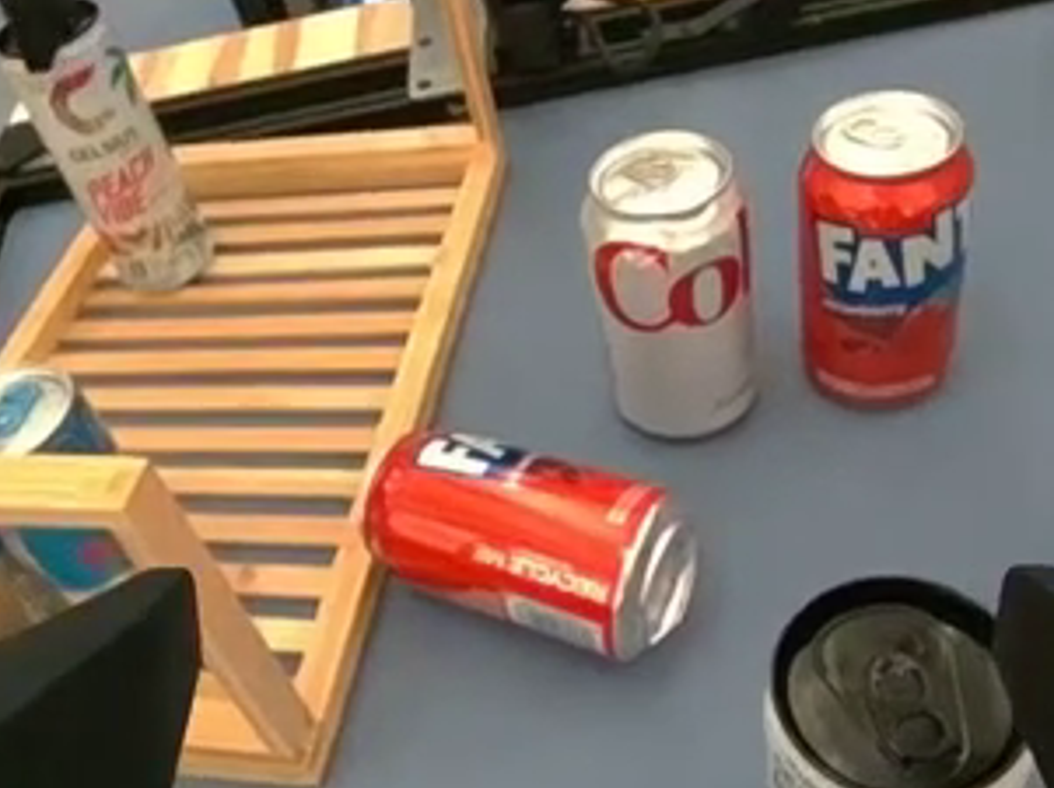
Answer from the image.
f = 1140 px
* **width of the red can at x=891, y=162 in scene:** 2.4 inches
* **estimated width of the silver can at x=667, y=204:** 2.4 inches
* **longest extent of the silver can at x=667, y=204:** 5.0 inches
